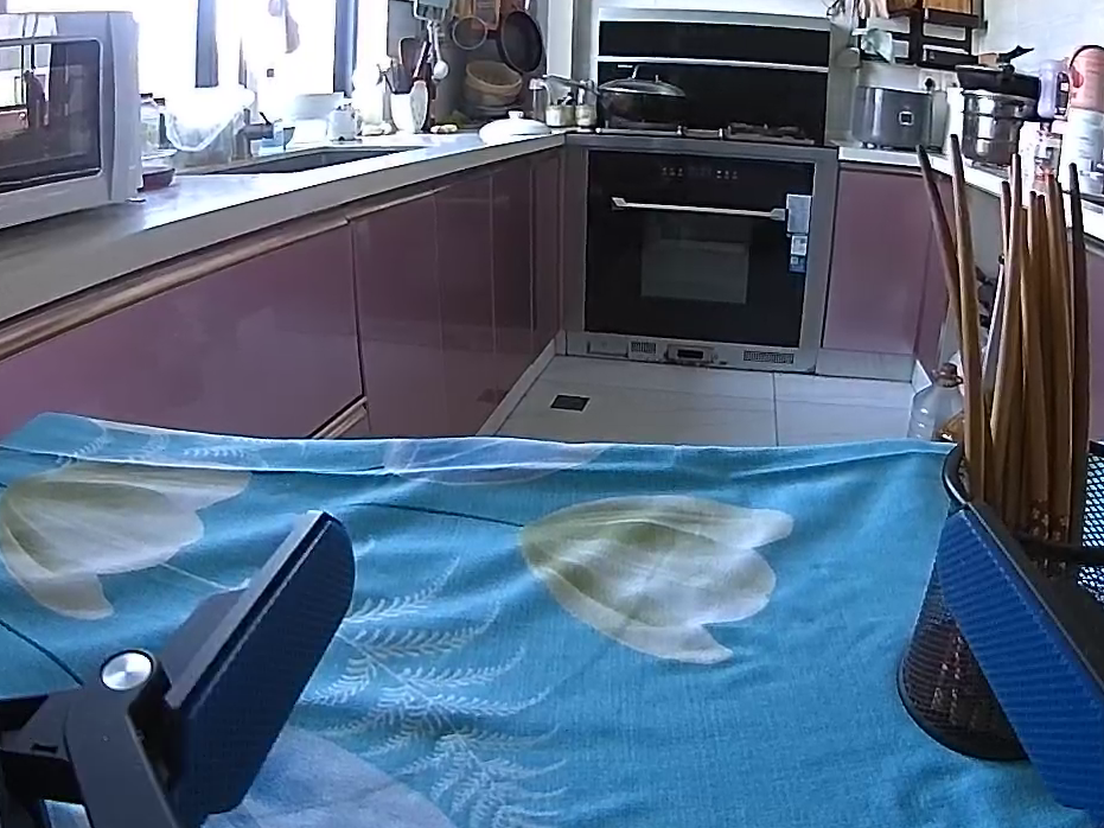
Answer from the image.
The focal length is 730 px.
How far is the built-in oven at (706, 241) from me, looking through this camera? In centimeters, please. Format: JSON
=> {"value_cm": 242.8}
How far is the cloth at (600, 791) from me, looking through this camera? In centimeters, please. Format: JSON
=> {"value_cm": 20.2}
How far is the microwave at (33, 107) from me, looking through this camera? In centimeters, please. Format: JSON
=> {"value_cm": 59.5}
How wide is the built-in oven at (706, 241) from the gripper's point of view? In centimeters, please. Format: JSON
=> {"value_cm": 82.5}
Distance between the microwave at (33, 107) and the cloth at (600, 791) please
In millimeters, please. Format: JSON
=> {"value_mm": 881}
